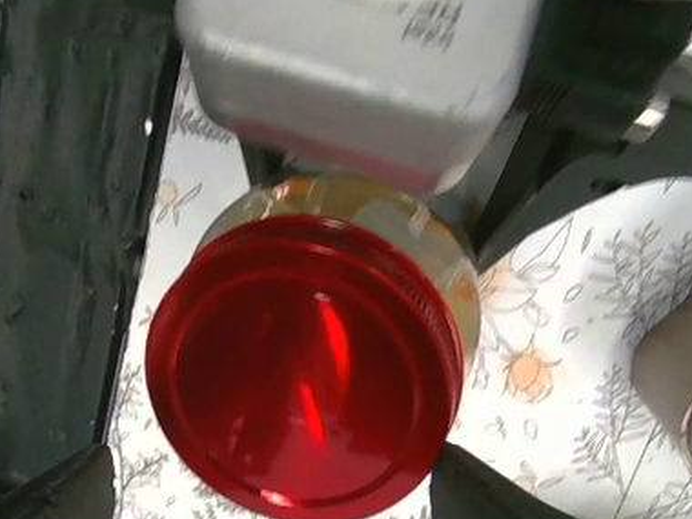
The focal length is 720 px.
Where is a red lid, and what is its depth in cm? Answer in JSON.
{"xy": [306, 356], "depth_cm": 13.6}
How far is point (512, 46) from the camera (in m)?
0.080
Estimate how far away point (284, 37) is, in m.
0.082
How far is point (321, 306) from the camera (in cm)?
13.1
